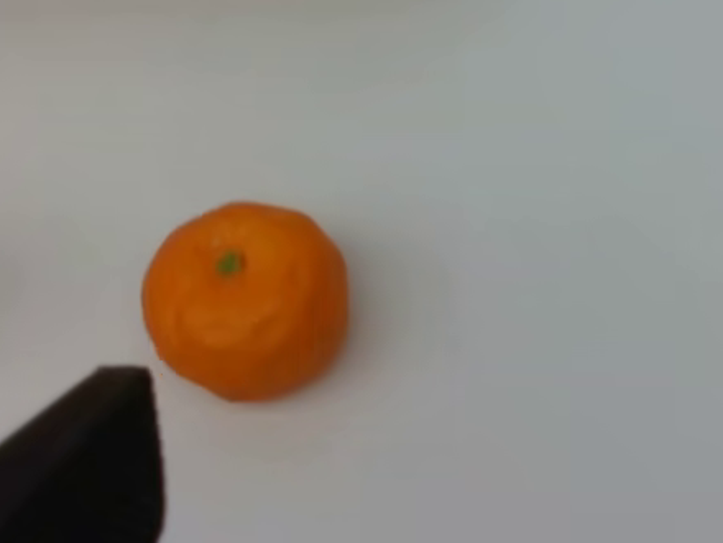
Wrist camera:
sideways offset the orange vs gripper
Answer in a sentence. The lateral move that lines the hand up with the orange is 3 in left.
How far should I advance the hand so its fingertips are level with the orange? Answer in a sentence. Moving straight along its axis, the tool tip reaches the level of the orange after 8 in.
